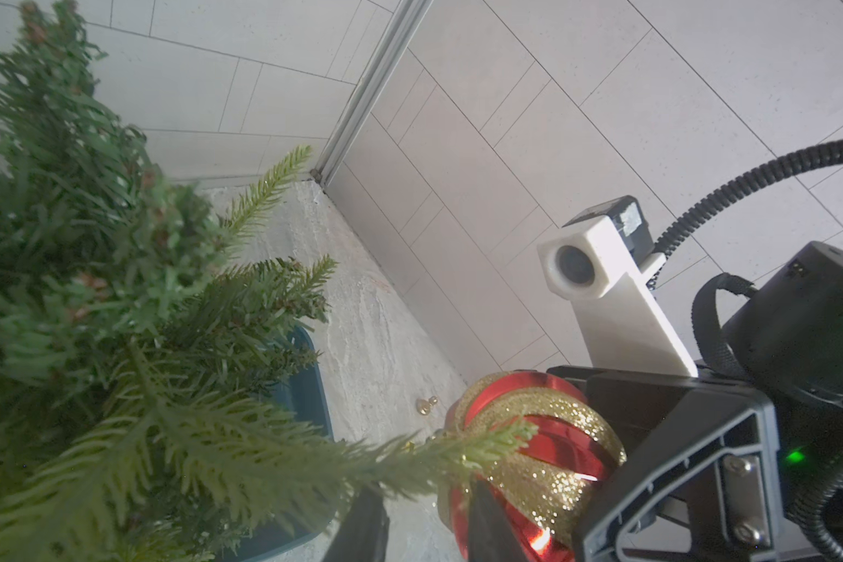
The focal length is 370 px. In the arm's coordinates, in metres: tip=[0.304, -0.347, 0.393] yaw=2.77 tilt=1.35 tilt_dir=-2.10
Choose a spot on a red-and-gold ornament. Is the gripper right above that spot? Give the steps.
Red-and-gold ornament: pixel (545, 481)
Where the gripper would land: (428, 488)
Gap right in the picture ≈ 0.047 m
Gap up in the picture ≈ 0.011 m
Picture right, in the arm's axes = (cos(yaw), sin(yaw)) = (cos(2.77), sin(2.77)) = (-0.932, 0.363)
Picture up, in the arm's axes = (-sin(yaw), cos(yaw)) = (-0.363, -0.932)
Move = gap right × picture right + gap up × picture up = 0.047 × (-0.932, 0.363) + 0.011 × (-0.363, -0.932) = (-0.048, 0.007) m
Target = tip + move = (0.304, -0.347) + (-0.048, 0.007) = (0.256, -0.340) m
Length of the move = √((-0.048)² + 0.007²) = 0.049 m
Lined up (within 0.02 m)? 0.049 ≥ 0.02, so no
